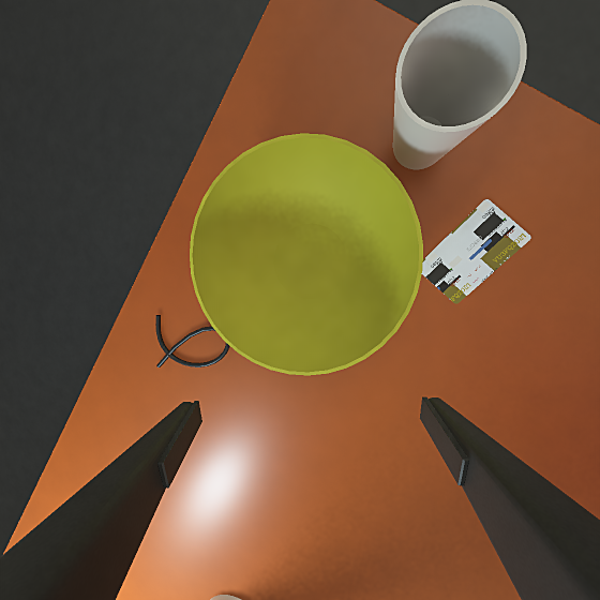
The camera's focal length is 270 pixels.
> what is distance of the bowl at 306,254 to the camera
[cm]
28.2
> The bowl at 306,254 from the spot at pixel 254,113, distance (cm)?
15.7
> in the picture how much farther away the spot at pixel 185,319 is than the card at 474,251
[cm]
7.8
> What distance separates the cup at 454,77 from the camera (cm)?
19.5
> The card at 474,251 to the cup at 454,77, how far (cm)?
13.9
